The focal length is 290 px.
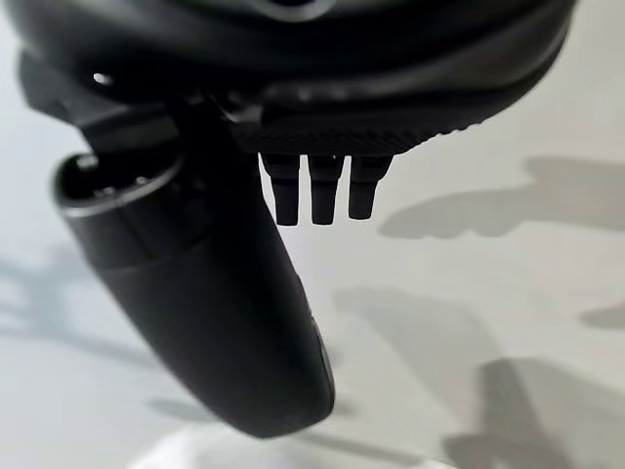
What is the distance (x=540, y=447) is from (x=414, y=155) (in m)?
0.301

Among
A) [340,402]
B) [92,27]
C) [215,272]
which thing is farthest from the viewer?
[340,402]

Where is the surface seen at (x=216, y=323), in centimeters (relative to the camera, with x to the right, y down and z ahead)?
(-2.1, 1.7, 6.4)

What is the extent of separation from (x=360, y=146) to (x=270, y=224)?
0.029 m

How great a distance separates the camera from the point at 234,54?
44 mm

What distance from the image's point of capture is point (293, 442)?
12.63 inches

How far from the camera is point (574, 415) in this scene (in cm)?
25.4

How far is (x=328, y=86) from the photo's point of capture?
5.0 centimetres

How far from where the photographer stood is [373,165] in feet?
0.423

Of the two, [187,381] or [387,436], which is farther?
[387,436]

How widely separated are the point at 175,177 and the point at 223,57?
0.020 m

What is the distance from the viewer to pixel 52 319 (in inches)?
11.69

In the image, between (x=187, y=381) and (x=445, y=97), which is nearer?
(x=445, y=97)

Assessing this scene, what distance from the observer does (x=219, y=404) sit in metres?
0.080

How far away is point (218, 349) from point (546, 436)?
13.61 inches

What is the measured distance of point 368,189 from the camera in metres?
0.143

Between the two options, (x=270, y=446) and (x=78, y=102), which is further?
(x=270, y=446)

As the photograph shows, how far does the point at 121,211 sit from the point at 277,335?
1.69 inches

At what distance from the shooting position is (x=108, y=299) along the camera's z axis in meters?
0.274

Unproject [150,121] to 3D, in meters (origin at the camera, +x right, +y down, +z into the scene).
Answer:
(-0.026, -0.020, 0.048)

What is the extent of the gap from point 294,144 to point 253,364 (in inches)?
2.12

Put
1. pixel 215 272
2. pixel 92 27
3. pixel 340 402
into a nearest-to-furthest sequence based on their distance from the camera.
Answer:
pixel 92 27 < pixel 215 272 < pixel 340 402

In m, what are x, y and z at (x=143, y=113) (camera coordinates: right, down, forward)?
(-0.027, -0.021, 0.048)
